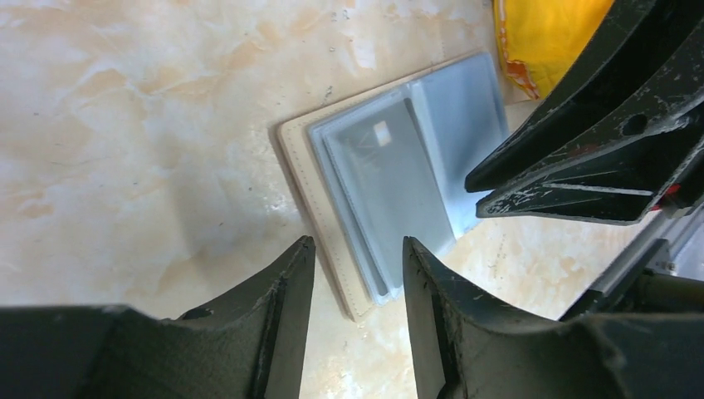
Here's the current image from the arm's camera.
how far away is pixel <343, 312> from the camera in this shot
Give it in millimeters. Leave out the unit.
181

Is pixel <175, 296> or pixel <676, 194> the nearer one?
pixel <175, 296>

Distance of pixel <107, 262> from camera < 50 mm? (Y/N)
N.

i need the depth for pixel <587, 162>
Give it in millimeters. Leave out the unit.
167

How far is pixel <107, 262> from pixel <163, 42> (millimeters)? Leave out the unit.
79

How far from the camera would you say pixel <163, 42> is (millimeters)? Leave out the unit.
127

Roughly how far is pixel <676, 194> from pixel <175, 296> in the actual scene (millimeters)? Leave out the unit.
225

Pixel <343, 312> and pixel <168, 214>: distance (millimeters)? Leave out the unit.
95

